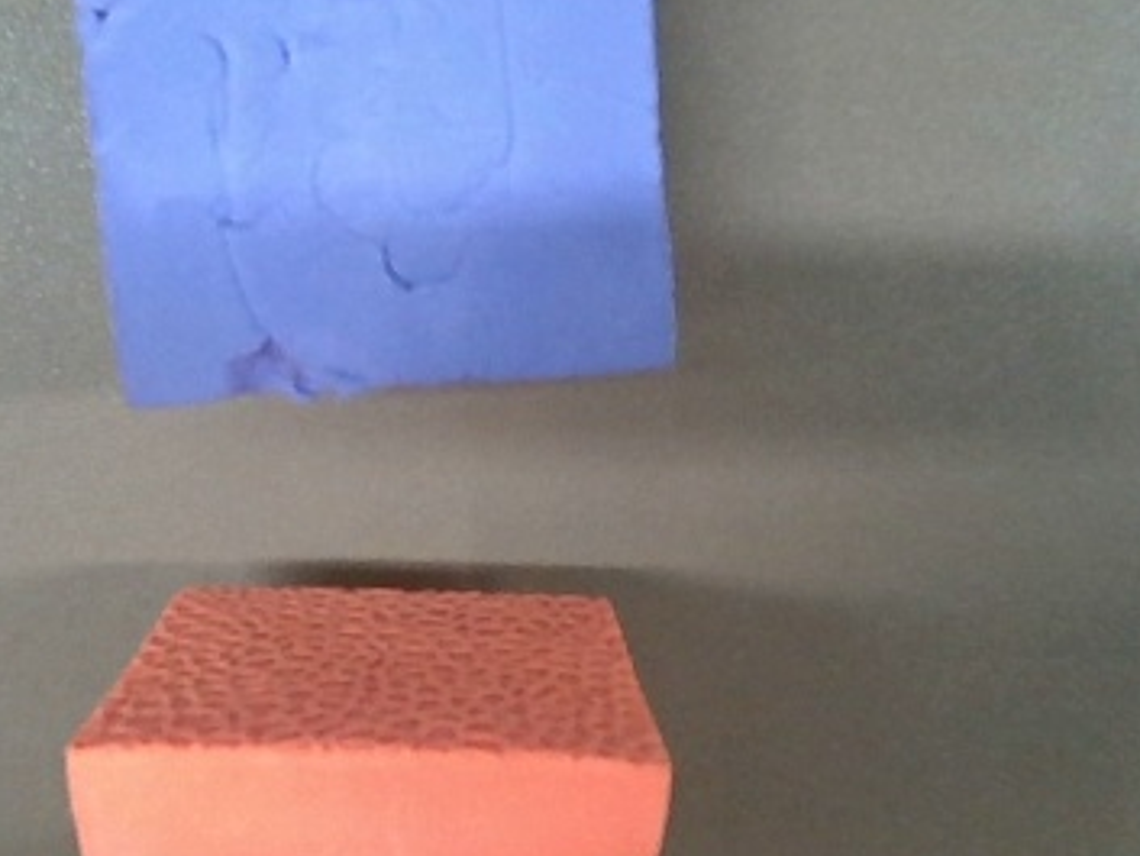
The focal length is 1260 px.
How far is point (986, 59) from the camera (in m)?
0.188
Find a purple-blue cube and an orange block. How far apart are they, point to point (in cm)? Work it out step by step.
Purple-blue cube: pixel (366, 108), depth ≈ 13.3 cm
Orange block: pixel (373, 767), depth ≈ 11.9 cm
Gap across the image ≈ 6.6 cm
Depth gap = 13.3 - 11.9 = 1.4 cm
Distance = √(gap across the image² + depth gap²) = √(6.6² + 1.4²) = 6.7 cm
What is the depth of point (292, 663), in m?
0.142
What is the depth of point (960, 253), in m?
0.193
